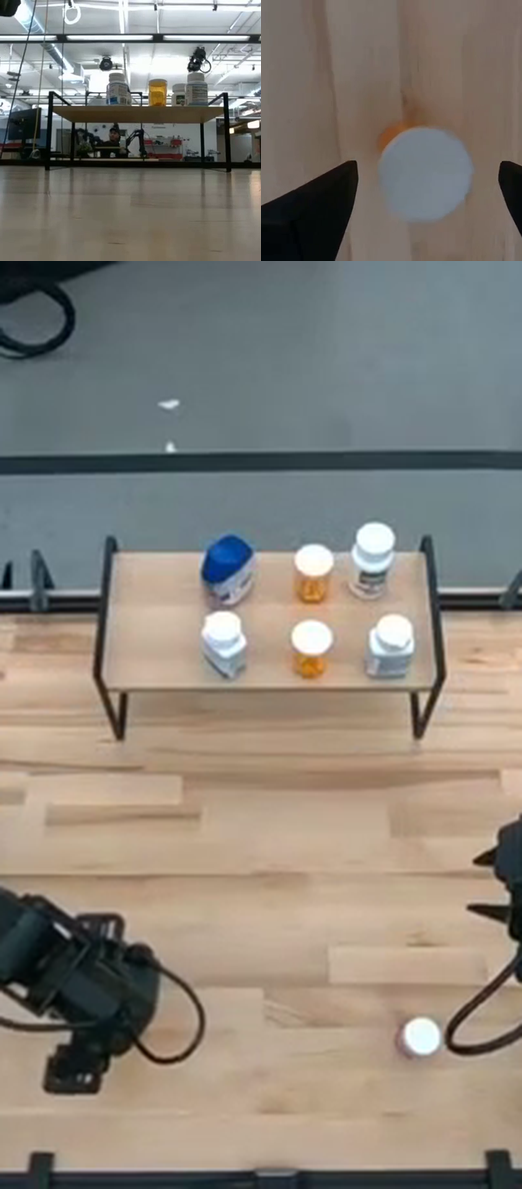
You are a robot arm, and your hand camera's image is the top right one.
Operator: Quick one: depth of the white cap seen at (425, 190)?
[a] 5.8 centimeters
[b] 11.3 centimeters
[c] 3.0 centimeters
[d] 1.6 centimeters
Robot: [b] 11.3 centimeters
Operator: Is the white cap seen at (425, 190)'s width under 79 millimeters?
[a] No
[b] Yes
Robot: [b] Yes
